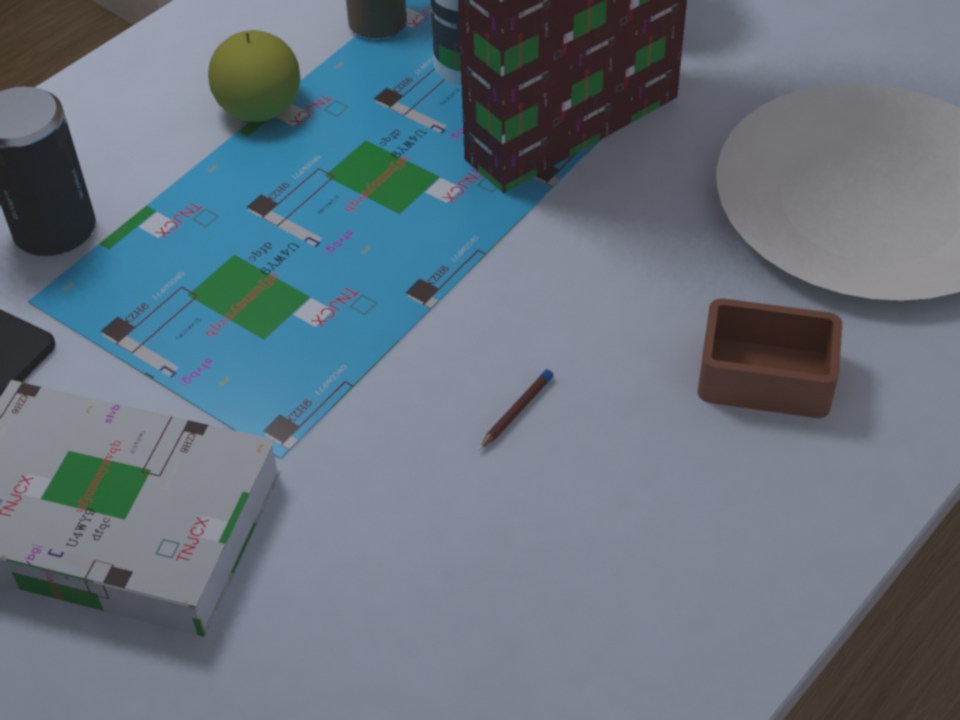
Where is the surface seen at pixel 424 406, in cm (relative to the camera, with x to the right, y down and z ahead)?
(-4.0, 3.3, 108.2)

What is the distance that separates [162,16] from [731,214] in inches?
22.18

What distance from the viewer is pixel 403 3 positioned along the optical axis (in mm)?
1336

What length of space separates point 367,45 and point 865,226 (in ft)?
1.529

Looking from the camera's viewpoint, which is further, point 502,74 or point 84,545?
point 502,74

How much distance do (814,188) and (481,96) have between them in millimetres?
277

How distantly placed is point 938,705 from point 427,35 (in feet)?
3.020

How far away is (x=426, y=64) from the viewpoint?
1.327m

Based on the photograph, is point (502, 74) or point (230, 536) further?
point (502, 74)

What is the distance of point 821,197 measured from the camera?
1205 mm

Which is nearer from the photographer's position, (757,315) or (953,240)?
(757,315)

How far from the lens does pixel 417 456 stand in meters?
1.053

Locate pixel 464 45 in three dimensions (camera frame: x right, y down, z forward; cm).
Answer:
(-1.2, -23.8, 115.1)

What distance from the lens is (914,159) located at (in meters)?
1.231

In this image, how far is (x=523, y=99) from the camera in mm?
1160

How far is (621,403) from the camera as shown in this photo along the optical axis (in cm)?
108.0

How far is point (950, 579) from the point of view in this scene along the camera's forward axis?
5.807 ft

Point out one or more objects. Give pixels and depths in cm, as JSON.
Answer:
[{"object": "plate", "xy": [850, 189], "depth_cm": 121.0}, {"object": "can", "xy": [41, 175], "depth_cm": 112.1}]
